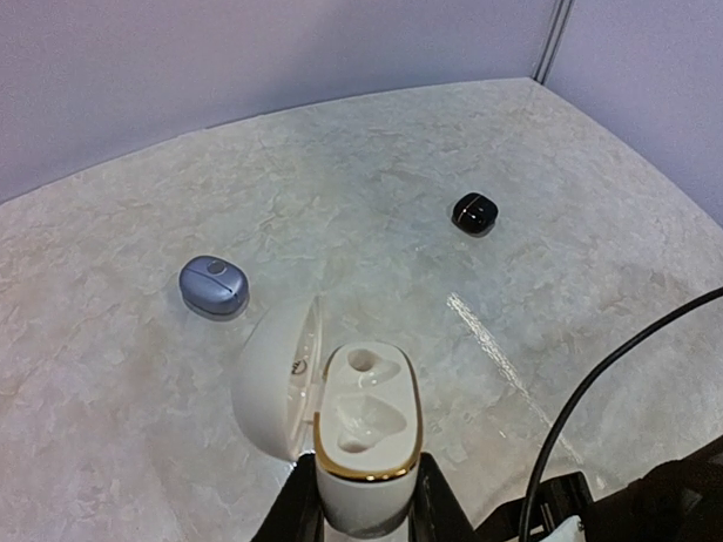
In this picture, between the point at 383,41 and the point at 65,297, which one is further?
the point at 383,41

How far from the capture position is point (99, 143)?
1.464 feet

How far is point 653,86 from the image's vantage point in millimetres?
614

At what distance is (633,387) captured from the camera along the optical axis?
0.32 meters

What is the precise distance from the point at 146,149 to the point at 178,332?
0.30 m

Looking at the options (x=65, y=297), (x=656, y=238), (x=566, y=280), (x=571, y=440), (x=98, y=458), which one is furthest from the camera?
(x=656, y=238)

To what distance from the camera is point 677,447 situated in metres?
0.28

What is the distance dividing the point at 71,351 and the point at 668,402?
0.58 meters

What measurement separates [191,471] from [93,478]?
0.267 ft

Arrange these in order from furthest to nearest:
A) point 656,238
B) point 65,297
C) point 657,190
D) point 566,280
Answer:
1. point 657,190
2. point 656,238
3. point 566,280
4. point 65,297

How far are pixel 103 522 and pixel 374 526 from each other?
0.856 ft

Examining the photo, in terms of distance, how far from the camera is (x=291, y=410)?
0.08 meters

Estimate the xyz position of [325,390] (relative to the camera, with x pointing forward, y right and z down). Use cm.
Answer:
(8.3, -0.8, 2.5)

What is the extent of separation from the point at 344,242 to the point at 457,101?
0.41 m

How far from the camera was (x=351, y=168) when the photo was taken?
1.581ft

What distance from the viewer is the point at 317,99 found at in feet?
1.97

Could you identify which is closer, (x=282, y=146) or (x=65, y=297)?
(x=65, y=297)

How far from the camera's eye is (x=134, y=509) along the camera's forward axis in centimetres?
21.8

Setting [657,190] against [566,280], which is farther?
[657,190]

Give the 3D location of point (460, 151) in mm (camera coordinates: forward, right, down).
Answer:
(540, 141, -169)

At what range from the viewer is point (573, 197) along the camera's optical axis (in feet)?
1.67

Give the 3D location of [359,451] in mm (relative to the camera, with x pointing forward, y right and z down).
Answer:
(72, 0, 35)

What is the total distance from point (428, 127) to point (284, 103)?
0.738 feet
